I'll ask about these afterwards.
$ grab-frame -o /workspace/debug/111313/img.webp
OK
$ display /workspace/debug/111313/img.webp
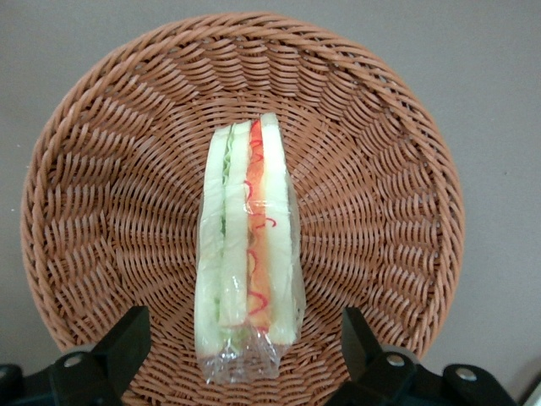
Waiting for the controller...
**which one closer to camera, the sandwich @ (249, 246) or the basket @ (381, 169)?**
the sandwich

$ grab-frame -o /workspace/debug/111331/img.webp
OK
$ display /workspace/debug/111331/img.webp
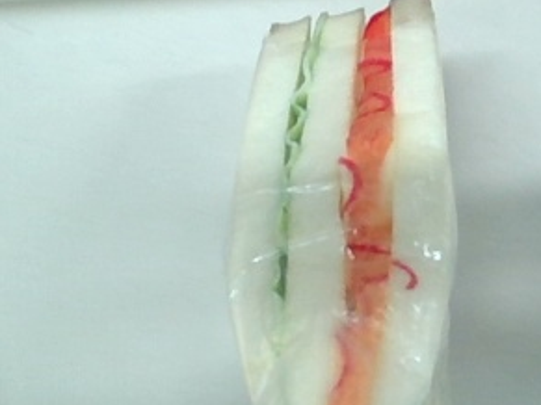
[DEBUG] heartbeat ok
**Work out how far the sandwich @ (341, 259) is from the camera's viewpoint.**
14.3 centimeters

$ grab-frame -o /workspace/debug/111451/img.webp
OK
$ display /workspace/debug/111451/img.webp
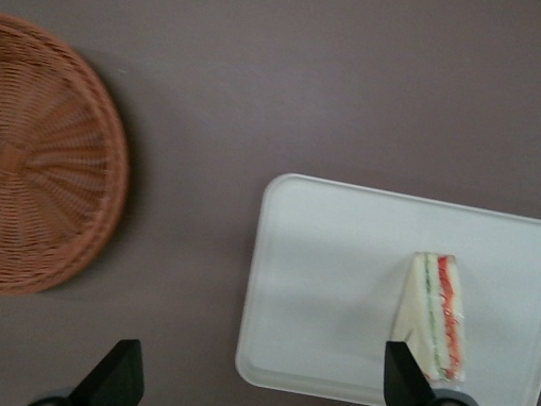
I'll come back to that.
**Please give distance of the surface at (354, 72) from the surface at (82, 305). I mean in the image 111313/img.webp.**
24.9 centimeters

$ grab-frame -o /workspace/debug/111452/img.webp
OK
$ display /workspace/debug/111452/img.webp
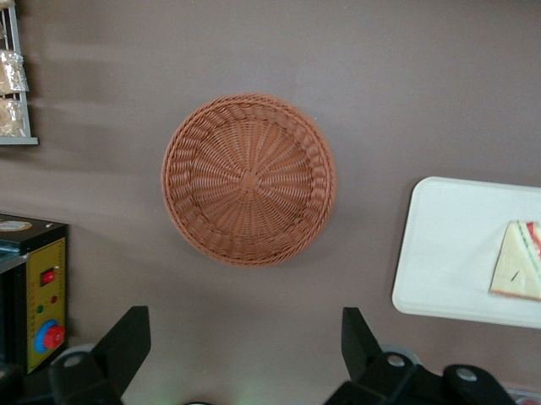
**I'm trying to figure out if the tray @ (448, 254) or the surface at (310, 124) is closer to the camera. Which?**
the surface at (310, 124)

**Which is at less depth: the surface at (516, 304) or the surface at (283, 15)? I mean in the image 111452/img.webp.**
the surface at (283, 15)

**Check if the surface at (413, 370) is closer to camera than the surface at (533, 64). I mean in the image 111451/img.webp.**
yes

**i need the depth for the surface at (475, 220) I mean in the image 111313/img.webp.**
27.2 centimeters

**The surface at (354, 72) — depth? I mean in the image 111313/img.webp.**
20.0 centimeters

